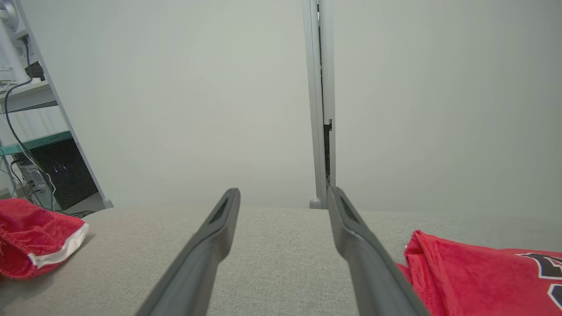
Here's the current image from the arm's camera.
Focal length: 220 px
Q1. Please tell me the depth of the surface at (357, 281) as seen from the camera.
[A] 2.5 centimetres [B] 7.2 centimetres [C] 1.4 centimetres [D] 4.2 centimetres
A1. B

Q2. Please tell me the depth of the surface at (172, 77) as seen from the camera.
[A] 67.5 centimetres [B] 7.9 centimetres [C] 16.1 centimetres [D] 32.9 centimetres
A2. A

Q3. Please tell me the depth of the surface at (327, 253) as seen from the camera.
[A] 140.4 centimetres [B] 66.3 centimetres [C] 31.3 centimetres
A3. C

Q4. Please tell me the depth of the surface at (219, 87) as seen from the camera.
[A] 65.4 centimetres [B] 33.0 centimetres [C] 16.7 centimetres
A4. A

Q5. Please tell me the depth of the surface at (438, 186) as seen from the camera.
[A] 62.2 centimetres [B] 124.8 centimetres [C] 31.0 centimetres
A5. A

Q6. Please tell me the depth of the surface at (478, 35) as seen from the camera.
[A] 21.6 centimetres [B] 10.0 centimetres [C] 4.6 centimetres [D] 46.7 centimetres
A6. D

